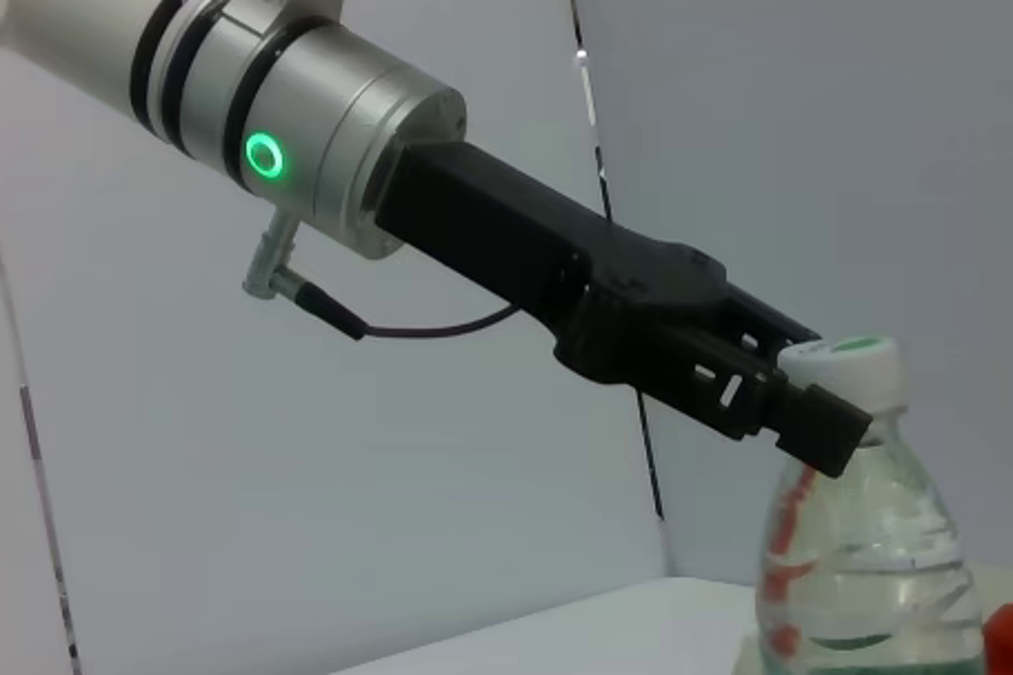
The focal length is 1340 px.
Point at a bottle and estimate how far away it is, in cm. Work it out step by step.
Pixel: (869, 620)
Edge pixels: (761, 634), (978, 615)
Size in pixels = √((978 - 761)² + (634 - 615)²) = 218 px
Actual size ≈ 5.9 cm
Depth = focal length · actual size / size in pixels = 1340 · 5.9 / 218 = 36.3 cm
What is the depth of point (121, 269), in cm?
82.1
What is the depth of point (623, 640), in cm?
80.7
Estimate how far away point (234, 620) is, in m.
0.842
